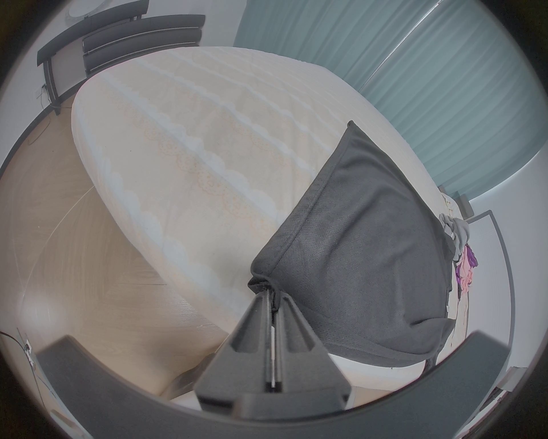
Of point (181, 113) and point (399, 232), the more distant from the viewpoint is point (399, 232).
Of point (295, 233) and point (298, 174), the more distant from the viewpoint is point (298, 174).
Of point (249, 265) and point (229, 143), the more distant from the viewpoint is point (229, 143).
